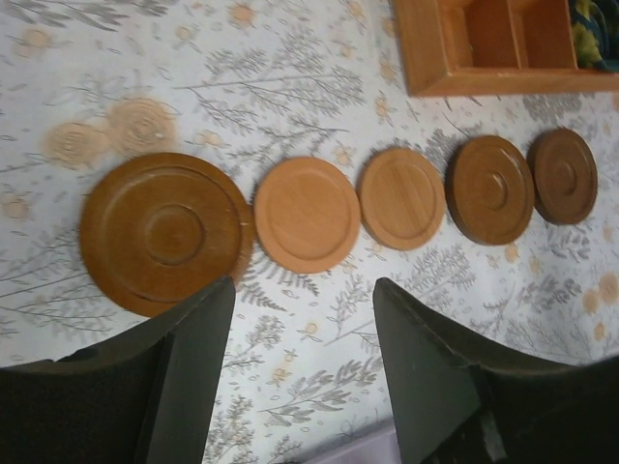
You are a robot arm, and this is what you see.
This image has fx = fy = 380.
### Quick one: pixel (94, 202) or pixel (326, 386), which is farther out from the camera?
Pixel (326, 386).

### Checking: how far is pixel (533, 114) from my camera right now?
16.1 inches.

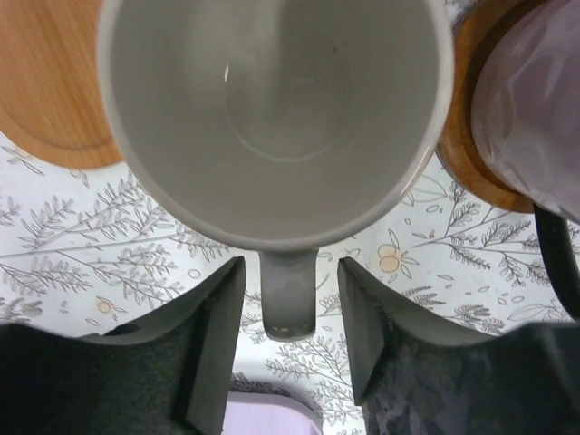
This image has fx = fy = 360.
### Quick one: pixel (39, 264) or pixel (250, 99), which is farther out from the camera?
Pixel (39, 264).

### Checking: how far is pixel (32, 304) from my camera right now?
8.3 inches.

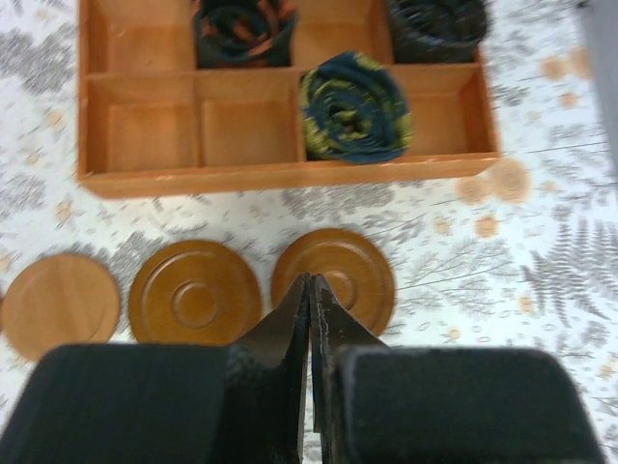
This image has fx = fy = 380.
### Checking: how far is pixel (149, 146) from my camera right now?
13.2 inches.

